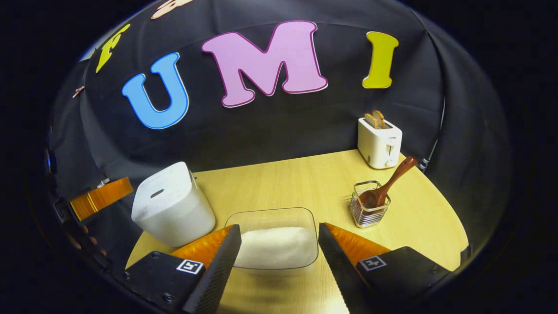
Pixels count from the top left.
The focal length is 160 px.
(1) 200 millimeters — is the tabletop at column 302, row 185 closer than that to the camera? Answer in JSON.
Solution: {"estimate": false}
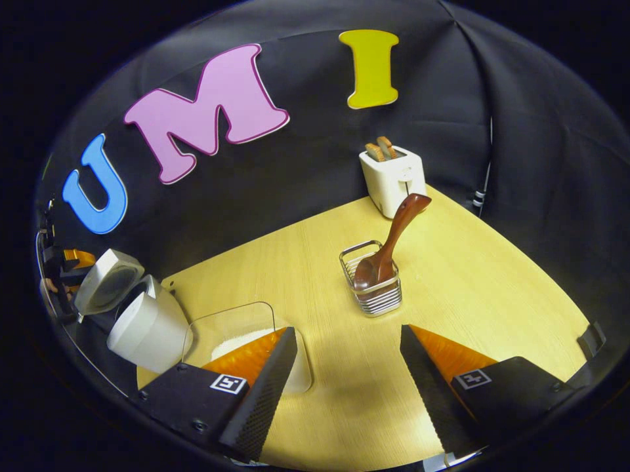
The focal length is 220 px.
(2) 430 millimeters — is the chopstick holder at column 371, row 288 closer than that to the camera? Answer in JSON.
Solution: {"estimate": true}
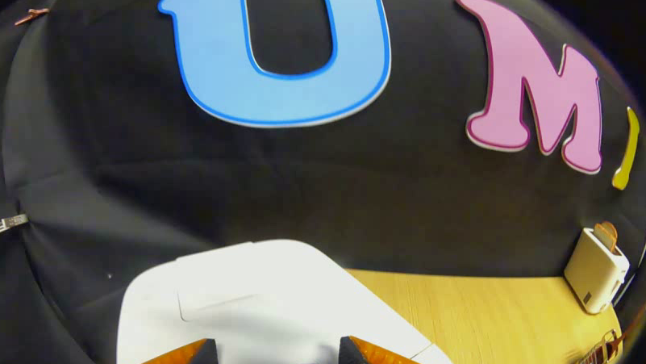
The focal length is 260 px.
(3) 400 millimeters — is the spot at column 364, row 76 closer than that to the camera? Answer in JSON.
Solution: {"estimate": true}
